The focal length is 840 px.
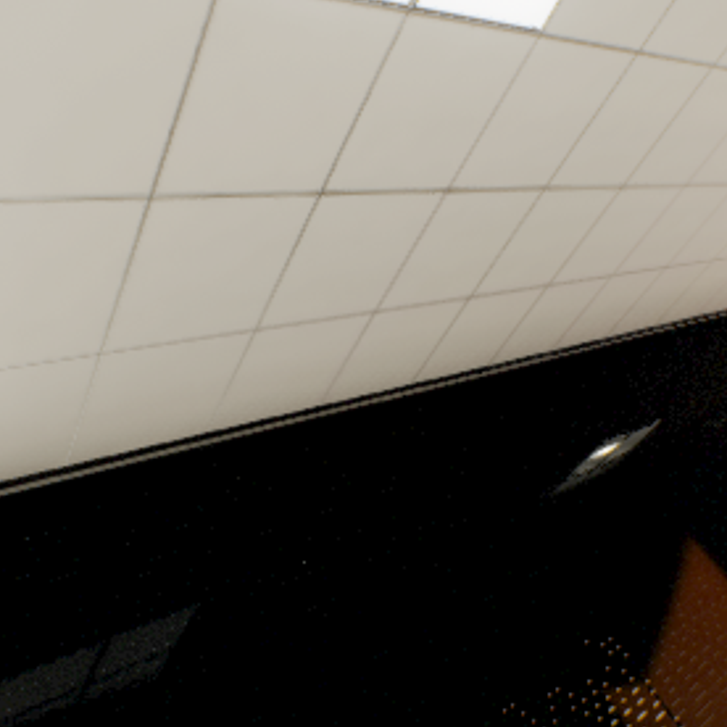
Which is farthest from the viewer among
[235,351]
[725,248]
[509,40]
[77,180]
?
[725,248]

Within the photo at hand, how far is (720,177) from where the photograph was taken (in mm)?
3739

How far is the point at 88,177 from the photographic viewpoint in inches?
68.6

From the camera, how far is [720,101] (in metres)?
3.18

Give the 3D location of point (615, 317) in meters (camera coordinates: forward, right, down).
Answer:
(4.34, 1.28, -0.22)

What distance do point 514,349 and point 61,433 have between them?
2.18 metres

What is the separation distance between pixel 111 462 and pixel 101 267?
2.82 feet

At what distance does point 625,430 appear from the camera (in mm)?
4104

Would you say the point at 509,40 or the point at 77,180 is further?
the point at 509,40

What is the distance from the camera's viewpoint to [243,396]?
2.77 meters

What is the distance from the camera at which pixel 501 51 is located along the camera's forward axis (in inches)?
87.6

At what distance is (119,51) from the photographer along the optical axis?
1574mm

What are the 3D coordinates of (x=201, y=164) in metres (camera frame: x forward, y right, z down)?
(1.90, -0.36, -0.44)

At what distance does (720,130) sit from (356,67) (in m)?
2.00

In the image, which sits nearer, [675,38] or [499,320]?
[675,38]

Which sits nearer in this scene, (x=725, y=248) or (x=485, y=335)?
(x=485, y=335)

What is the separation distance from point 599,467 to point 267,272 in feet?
6.89

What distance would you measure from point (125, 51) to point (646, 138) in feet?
6.81

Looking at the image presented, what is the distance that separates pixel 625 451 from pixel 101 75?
3.12m

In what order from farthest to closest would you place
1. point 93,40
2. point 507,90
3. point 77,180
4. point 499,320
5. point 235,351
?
point 499,320 → point 235,351 → point 507,90 → point 77,180 → point 93,40

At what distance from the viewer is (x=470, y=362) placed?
12.1ft

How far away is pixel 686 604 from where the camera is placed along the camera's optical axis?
339 centimetres

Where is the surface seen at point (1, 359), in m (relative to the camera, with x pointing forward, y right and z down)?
(1.99, -0.86, 0.00)
